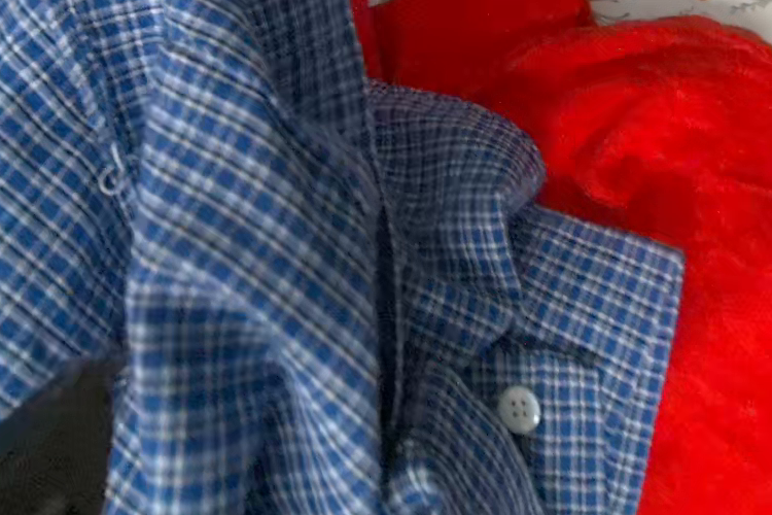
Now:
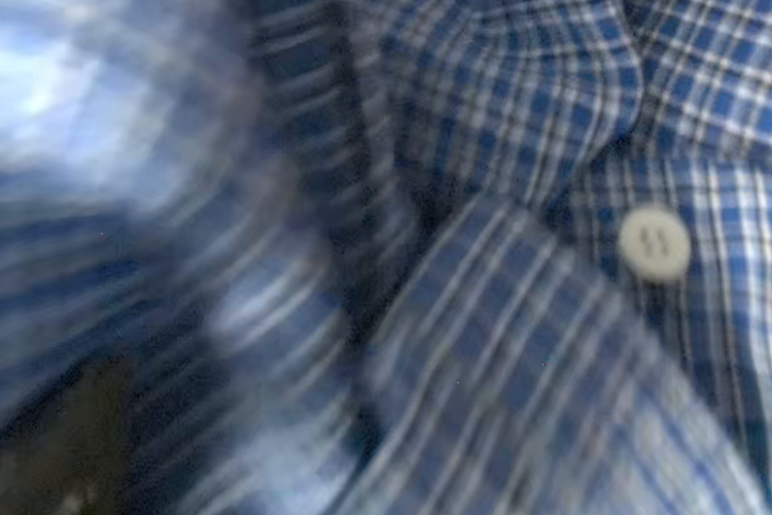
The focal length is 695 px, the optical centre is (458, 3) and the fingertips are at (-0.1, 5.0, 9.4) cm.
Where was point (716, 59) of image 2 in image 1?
[560, 295]
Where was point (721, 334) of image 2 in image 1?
[552, 469]
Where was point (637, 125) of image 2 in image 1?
[512, 333]
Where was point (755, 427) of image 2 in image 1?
out of view
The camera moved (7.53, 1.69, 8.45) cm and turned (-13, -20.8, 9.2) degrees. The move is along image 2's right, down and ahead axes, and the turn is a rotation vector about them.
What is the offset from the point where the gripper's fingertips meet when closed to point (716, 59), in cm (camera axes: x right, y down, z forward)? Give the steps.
In image 1: (560, 295)
Lens distortion: small
Without the rotation = (560, 295) rotated by (13, 20.8, -9.2) degrees = (867, 107)
Parallax in x = 867 - 716 = 151 px
Pixels from centre = 867 - 458 = 409 px
Depth = (focal length * move right - pixels from centre * move ahead) / parallax = (695 * 7.53 - 409 * 8.45) / 151 = (5233.35 - 3456.05) / 151 = 1777.3 / 151 = 11.8 cm
Right of the camera = (x - centre x) * depth / focal length = (716 - 458) * 11.8 / 695 = 4.4 cm
Down from the camera = (y - centre y) * depth / focal length = (59 - 3) * 11.8 / 695 = 1.0 cm
From the fingertips = (right, down, depth) - fingertips = (4.4, 1.0, 11.8) - (-0.1, 5.0, 9.4) = (4.5, -4.0, 2.4) cm
Between the fingers? no
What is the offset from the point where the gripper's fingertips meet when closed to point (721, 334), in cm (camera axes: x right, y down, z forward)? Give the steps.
In image 1: (552, 469)
Lens distortion: small
Without the rotation = (552, 469) rotated by (13, 20.8, -9.2) degrees = (872, 272)
Parallax in x = 872 - 721 = 151 px
Pixels from centre = 872 - 458 = 414 px
Depth = (focal length * move right - pixels from centre * move ahead) / parallax = (695 * 7.53 - 414 * 8.45) / 151 = (5233.35 - 3498.3) / 151 = 1735.05 / 151 = 11.5 cm
Right of the camera: about 4.4 cm
Down from the camera: about 5.1 cm
From the fingertips = (right, down, depth) - fingertips = (4.4, 5.1, 11.5) - (-0.1, 5.0, 9.4) = (4.5, 0.1, 2.1) cm
Between the fingers? no
